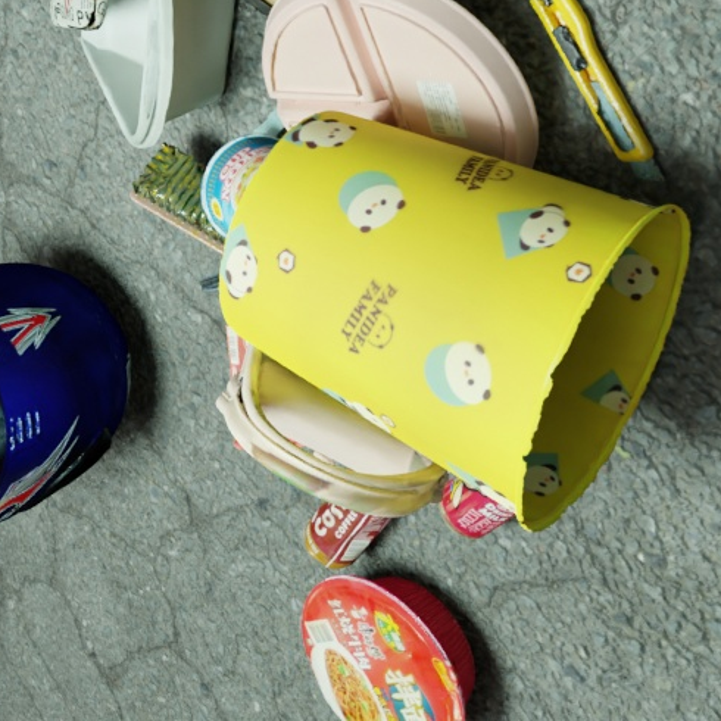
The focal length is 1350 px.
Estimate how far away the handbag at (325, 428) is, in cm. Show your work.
Endpoints: (229, 350), (440, 486)
Real size ≈ 18.4 cm
Size in the image = √((440 - 229)² + (486 - 350)²) = 251 px
Distance from the camera = focal length · real size / size in the image = 1350 · 18.4 / 251 = 99.0 cm
